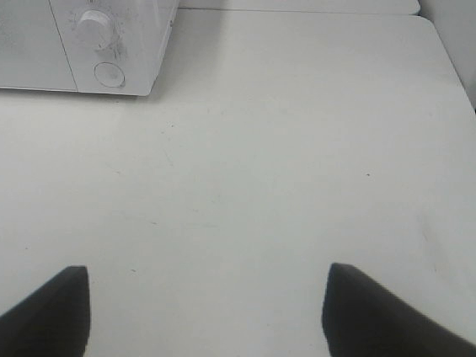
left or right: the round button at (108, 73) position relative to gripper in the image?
left
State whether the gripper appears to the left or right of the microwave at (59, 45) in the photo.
right
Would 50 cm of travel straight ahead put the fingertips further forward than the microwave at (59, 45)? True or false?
true
